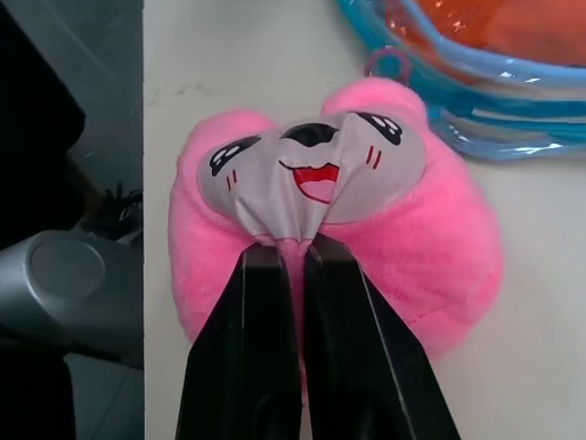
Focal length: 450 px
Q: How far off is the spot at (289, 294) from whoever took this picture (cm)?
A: I'd estimate 7.3 centimeters.
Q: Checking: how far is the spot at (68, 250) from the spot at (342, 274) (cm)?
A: I'd say 33.8 centimeters.
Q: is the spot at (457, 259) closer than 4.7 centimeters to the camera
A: No
